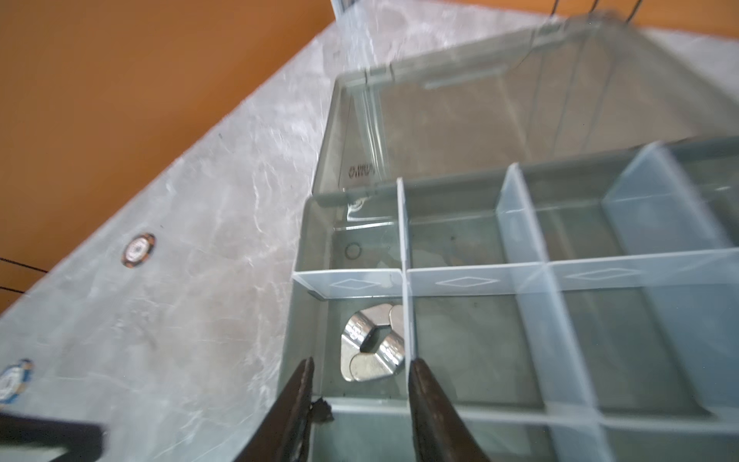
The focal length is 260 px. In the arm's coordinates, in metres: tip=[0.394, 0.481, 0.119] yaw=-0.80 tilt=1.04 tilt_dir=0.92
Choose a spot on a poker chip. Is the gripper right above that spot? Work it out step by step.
Poker chip: at (139, 247)
Going straight down, the gripper lands at: (395, 381)
Error right in the picture ≈ -0.287 m
Error up in the picture ≈ 0.132 m
Picture right, in the arm's axes = (cos(yaw), sin(yaw)) = (cos(-0.80), sin(-0.80)) = (0.697, -0.717)
Picture up, in the arm's axes = (-sin(yaw), cos(yaw)) = (0.717, 0.697)
Move = error right × picture right + error up × picture up = -0.287 × (0.697, -0.717) + 0.132 × (0.717, 0.697) = (-0.105, 0.298) m
Target = tip + move = (0.394, 0.481) + (-0.105, 0.298) = (0.289, 0.779) m
Distance to move = √((-0.105)² + 0.298²) = 0.316 m
Lined up (within 0.02 m)? 0.316 ≥ 0.02, so no
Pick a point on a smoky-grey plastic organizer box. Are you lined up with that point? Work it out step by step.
Smoky-grey plastic organizer box: at (532, 295)
Going straight down, the gripper lands at: (395, 381)
Error right in the picture ≈ 0.087 m
Error up in the picture ≈ 0.038 m
Picture right, in the arm's axes = (cos(yaw), sin(yaw)) = (cos(-0.80), sin(-0.80)) = (0.697, -0.717)
Picture up, in the arm's axes = (-sin(yaw), cos(yaw)) = (0.717, 0.697)
Move = error right × picture right + error up × picture up = 0.087 × (0.697, -0.717) + 0.038 × (0.717, 0.697) = (0.088, -0.036) m
Target = tip + move = (0.394, 0.481) + (0.088, -0.036) = (0.482, 0.445) m
Distance to move = √(0.088² + (-0.036)²) = 0.095 m
Lined up (within 0.02 m)? 0.095 ≥ 0.02, so no
